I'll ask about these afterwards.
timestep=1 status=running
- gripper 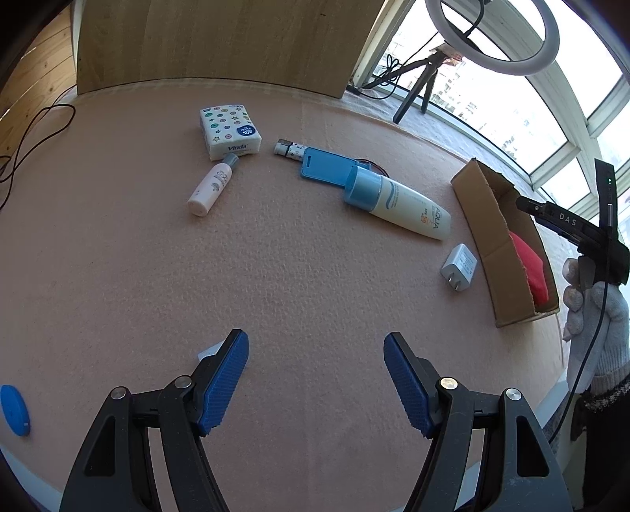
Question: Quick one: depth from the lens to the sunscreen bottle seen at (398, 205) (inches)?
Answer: about 9.3 inches

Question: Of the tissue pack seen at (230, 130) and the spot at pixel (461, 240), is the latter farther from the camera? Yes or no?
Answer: yes

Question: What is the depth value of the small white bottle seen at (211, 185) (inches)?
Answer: about 7.2 inches

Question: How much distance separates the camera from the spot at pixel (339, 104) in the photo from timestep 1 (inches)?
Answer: about 13.9 inches

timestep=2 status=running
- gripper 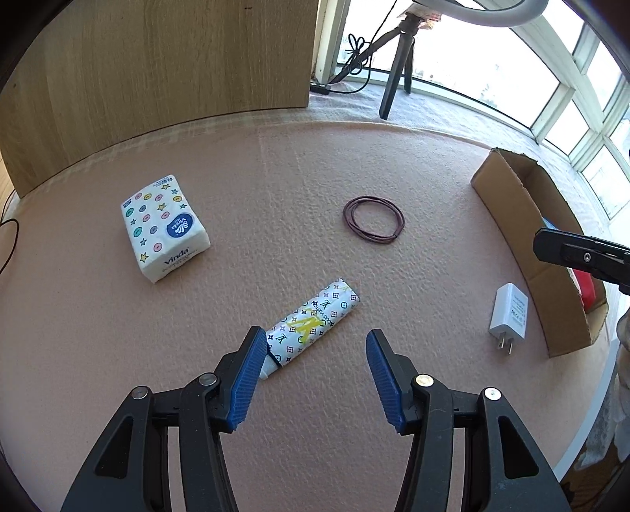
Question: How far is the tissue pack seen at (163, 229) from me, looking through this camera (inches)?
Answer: about 5.6 inches

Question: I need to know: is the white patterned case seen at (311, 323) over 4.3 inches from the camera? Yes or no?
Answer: yes

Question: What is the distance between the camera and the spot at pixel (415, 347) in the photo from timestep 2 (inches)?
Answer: about 6.3 inches

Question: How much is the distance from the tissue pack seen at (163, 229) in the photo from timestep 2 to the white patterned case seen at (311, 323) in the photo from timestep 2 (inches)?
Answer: about 4.7 inches

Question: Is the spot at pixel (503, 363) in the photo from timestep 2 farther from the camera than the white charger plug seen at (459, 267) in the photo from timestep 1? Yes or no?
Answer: no

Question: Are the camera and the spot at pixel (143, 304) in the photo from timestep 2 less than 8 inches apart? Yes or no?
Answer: yes

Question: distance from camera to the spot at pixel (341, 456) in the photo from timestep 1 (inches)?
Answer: about 5.7 inches

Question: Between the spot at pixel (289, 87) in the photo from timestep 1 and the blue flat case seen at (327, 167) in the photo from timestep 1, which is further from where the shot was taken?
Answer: the spot at pixel (289, 87) in the photo from timestep 1

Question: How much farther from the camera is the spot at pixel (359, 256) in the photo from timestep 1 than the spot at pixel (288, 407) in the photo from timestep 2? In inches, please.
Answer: 3.6 inches

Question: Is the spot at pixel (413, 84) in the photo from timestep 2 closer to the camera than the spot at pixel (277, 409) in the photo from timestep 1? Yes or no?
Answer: no

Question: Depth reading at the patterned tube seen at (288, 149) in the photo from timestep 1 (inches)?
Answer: about 9.5 inches

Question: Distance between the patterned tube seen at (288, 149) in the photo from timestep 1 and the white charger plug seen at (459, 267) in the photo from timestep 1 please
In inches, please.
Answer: about 9.0 inches

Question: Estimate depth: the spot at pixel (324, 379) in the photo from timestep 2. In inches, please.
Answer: about 5.6 inches

